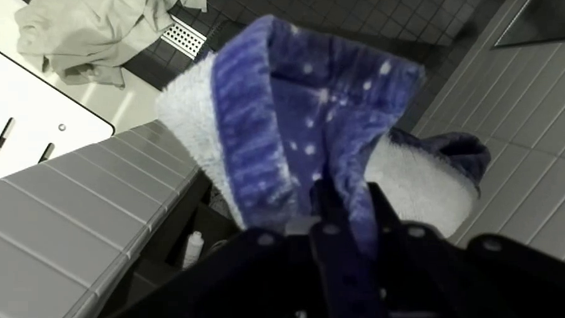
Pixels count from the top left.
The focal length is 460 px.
Question: Compared with the spot at pixel (238, 259), is the crumpled pale fabric near (102, 9) farther from the camera? Return a boolean.
Answer: true

Question: Need depth of the spot at pixel (110, 199) from the camera.
Answer: 20.1 inches

Question: Measure the straight-line distance from the crumpled pale fabric near (102, 9) to the spot at pixel (190, 272).
Answer: 54.6 inches

Question: How far is the spot at pixel (385, 3) to the spot at pixel (441, 91)?
Answer: 12.0 inches

Question: Now find how far the spot at pixel (119, 303) is from the spot at pixel (110, 199).
Answer: 4.7 inches

